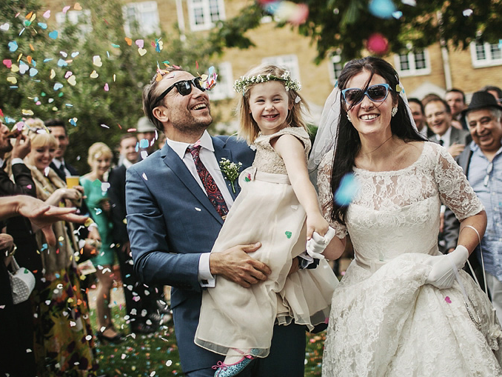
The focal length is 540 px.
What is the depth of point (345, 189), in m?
2.869
